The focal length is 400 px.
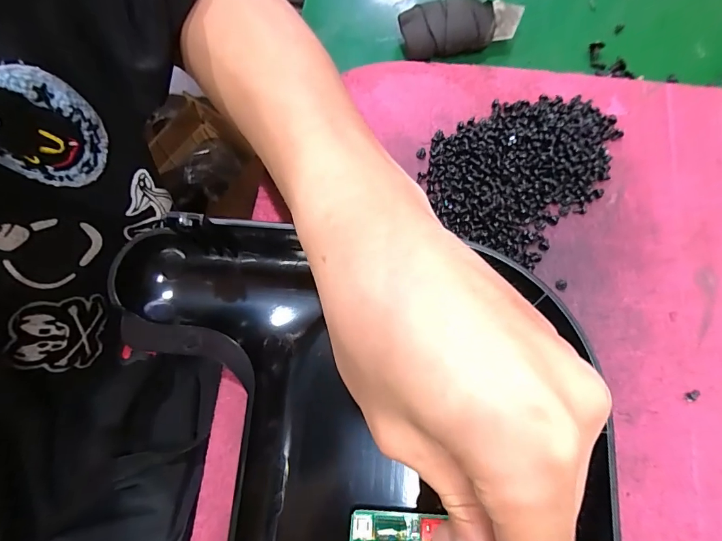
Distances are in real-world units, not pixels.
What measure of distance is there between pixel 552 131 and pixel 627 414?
14.8 centimetres

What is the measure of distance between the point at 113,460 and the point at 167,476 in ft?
0.144

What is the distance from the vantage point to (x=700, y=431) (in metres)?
0.184

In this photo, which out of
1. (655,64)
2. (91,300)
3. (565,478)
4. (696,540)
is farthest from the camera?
(91,300)

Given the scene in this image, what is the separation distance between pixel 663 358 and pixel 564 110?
0.141 m

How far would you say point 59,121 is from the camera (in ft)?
0.673

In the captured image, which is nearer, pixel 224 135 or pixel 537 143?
pixel 537 143

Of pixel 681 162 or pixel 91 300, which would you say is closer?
pixel 681 162

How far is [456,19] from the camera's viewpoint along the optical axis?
23.3cm

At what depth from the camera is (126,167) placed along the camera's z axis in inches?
9.95

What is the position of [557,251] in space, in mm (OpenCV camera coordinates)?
(105, -10, 209)

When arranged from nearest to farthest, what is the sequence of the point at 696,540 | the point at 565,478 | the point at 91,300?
1. the point at 565,478
2. the point at 696,540
3. the point at 91,300

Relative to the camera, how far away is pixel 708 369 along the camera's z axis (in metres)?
0.191

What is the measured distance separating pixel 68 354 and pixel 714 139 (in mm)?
442

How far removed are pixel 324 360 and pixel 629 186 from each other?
0.190 metres

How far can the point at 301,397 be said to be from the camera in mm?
193

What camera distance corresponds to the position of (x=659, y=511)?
0.176 metres

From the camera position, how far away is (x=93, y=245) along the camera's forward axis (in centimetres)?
29.0

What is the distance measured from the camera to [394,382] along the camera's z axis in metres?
0.109

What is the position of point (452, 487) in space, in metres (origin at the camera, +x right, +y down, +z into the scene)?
(0.029, 0.069, 0.126)

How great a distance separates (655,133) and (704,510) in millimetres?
195

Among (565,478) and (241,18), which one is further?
(241,18)

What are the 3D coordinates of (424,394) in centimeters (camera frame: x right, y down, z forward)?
(1.7, 3.2, 10.3)
